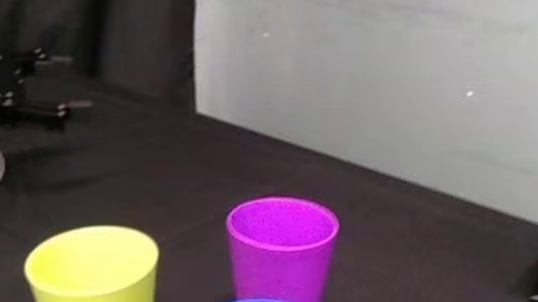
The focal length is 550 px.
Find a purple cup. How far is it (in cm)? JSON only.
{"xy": [303, 228], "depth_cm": 34.8}
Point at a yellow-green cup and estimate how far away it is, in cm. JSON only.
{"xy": [92, 276], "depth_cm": 30.3}
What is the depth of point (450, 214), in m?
0.521
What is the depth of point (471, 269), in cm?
43.4
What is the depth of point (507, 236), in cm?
48.5
